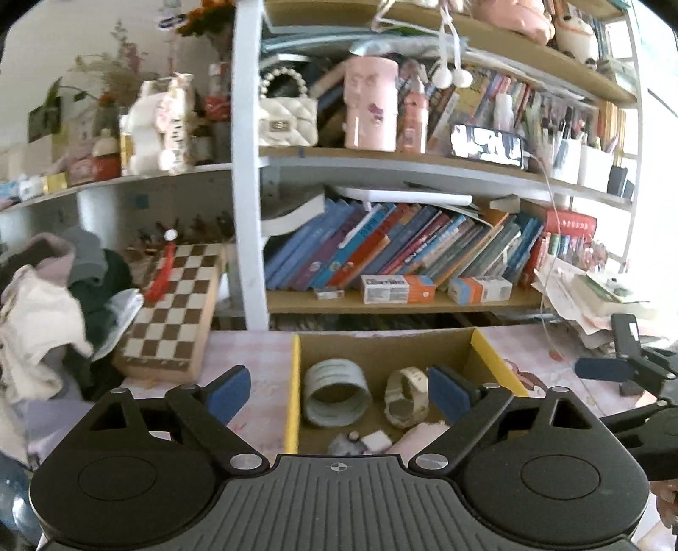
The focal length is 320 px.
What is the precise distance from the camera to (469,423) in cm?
7.3

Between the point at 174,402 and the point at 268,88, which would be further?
the point at 268,88

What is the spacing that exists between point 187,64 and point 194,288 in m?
0.536

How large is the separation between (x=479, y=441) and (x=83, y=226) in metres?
0.783

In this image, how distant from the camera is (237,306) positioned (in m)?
0.643

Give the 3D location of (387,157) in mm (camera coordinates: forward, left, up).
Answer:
(500, -79, 228)

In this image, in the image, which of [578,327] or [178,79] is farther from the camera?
[578,327]

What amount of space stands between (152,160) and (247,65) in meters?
0.210

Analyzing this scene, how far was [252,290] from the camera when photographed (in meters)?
0.556

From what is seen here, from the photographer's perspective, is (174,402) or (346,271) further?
(346,271)

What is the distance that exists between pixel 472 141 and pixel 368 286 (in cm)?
34.5

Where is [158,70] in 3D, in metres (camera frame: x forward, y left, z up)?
(0.517, 0.430, 0.525)

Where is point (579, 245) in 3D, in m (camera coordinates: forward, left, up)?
(0.674, -0.649, 0.127)

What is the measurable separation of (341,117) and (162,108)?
0.310m

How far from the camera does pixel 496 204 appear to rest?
26.50 inches

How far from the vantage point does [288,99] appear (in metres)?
0.446

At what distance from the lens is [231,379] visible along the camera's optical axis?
11.6cm

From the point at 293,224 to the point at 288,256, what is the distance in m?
0.088

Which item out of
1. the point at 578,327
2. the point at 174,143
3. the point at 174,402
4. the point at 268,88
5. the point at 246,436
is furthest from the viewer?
the point at 578,327

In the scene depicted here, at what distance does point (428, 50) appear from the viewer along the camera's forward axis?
0.429 m

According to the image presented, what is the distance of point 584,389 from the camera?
0.415 m

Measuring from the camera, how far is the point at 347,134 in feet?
1.574

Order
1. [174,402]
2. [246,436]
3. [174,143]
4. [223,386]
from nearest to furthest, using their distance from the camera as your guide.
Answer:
[174,402]
[223,386]
[246,436]
[174,143]
